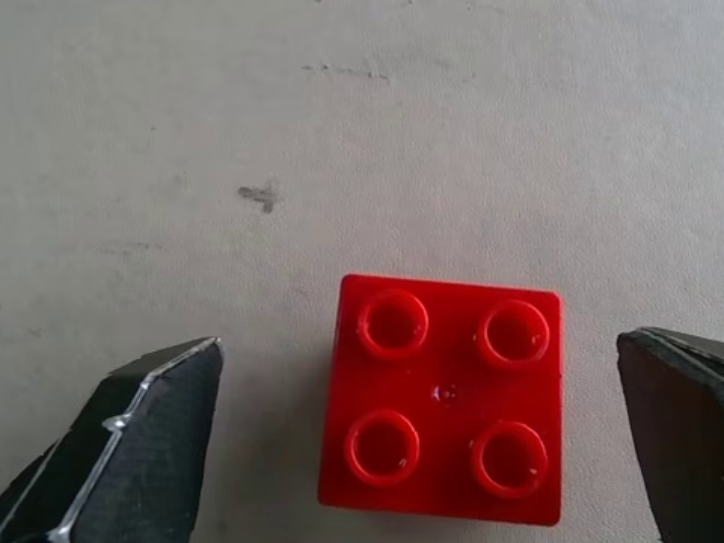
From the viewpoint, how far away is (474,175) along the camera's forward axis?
0.13 metres

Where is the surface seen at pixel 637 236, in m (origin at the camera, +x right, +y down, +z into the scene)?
(0.059, -0.007, 0.124)

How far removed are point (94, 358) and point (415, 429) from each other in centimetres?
7.0

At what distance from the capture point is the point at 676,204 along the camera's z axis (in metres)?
0.13

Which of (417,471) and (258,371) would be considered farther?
(258,371)

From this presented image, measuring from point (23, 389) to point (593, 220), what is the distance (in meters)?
0.12

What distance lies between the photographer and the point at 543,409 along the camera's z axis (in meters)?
0.08

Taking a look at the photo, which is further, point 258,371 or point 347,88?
point 347,88

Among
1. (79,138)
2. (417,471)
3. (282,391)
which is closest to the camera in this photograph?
(417,471)

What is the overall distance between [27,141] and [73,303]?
41 millimetres

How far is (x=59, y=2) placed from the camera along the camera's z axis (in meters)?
0.15

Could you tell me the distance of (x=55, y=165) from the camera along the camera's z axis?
13.2 centimetres

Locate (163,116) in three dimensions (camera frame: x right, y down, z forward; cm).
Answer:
(-4.5, -3.5, 13.6)

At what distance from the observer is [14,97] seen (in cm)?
13.8

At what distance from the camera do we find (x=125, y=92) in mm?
138

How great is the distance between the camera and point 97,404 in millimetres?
71

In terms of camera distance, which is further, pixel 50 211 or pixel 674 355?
pixel 50 211

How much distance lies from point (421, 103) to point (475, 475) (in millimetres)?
87

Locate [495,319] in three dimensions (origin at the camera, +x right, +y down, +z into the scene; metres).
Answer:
(0.020, 0.007, 0.086)

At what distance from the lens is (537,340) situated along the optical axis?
8.5 centimetres

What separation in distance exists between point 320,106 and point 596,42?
0.07 metres

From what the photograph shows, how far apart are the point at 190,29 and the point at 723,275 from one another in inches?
5.22

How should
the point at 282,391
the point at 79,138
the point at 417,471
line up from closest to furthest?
the point at 417,471, the point at 282,391, the point at 79,138
